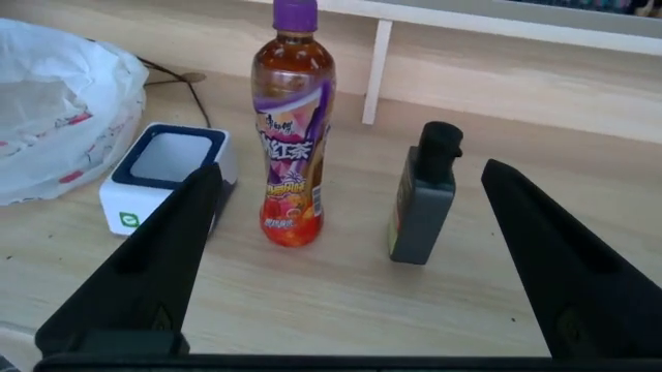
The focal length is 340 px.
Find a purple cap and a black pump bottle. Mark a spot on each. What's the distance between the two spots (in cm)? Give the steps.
Purple cap: pixel (296, 16), depth ≈ 21.1 cm
Black pump bottle: pixel (423, 202), depth ≈ 27.3 cm
Offset in the image plane ≈ 15.4 cm
Depth offset = 27.3 - 21.1 = 6.2 cm
Straight-line distance = sqrt(offset in the image plane^2 + depth offset^2) = sqrt(15.4^2 + 6.2^2) = 16.6 cm
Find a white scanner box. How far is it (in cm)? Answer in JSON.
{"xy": [166, 177], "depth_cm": 31.0}
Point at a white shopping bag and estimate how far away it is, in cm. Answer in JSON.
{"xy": [52, 103], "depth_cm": 49.3}
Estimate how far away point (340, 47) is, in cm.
55.9
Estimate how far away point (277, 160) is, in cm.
26.7
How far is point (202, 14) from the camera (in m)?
0.58
